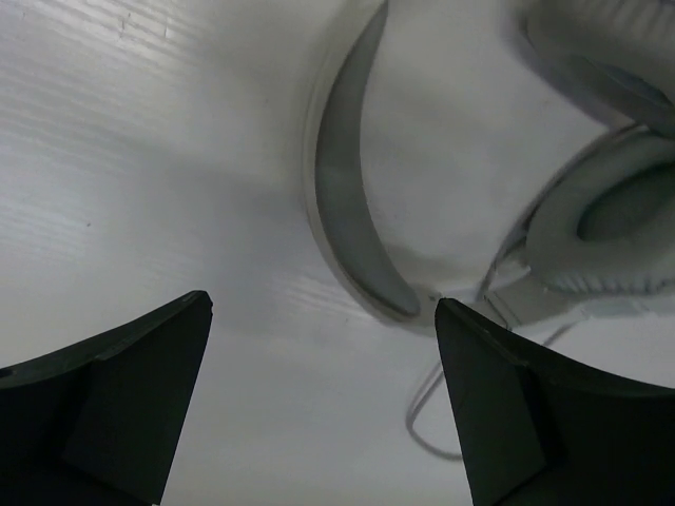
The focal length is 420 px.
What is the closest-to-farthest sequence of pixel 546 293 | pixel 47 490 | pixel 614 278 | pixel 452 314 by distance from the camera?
pixel 47 490 < pixel 452 314 < pixel 614 278 < pixel 546 293

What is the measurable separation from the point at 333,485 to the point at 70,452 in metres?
0.283

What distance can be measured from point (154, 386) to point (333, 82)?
0.496 ft

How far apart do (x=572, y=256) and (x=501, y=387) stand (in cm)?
14.4

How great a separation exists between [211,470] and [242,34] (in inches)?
10.43

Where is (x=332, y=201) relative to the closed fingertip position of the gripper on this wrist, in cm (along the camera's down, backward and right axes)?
(-4.4, -5.9, 0.4)

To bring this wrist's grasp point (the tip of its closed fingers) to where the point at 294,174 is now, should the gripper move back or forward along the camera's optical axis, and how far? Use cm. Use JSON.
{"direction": "forward", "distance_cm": 5.9}

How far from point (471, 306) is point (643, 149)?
5.06 inches

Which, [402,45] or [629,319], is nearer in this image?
[402,45]

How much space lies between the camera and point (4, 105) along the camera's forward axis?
16.6cm

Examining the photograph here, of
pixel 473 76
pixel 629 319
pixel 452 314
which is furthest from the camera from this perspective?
pixel 629 319

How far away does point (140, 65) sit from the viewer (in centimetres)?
17.2

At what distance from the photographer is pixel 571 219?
0.223 meters

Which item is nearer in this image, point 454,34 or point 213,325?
point 454,34

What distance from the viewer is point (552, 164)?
0.243 metres

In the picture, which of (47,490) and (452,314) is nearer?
(47,490)

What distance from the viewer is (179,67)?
176 millimetres

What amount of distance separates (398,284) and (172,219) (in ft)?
0.403

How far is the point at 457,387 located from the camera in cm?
12.2

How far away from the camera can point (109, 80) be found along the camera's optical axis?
0.172m

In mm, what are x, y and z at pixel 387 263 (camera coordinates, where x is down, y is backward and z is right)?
(3, -234, 28)

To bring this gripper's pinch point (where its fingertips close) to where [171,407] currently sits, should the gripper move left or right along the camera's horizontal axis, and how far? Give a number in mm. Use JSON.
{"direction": "left", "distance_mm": 42}

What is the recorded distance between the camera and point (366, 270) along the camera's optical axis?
0.215m

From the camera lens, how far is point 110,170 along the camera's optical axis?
7.33 inches

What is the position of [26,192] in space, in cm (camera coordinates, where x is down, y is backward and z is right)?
(-2.9, -18.1, -13.8)

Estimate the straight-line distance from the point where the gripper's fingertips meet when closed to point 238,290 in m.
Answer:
0.091

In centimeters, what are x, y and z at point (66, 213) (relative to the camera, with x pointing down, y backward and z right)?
(-2.0, -18.9, -12.5)
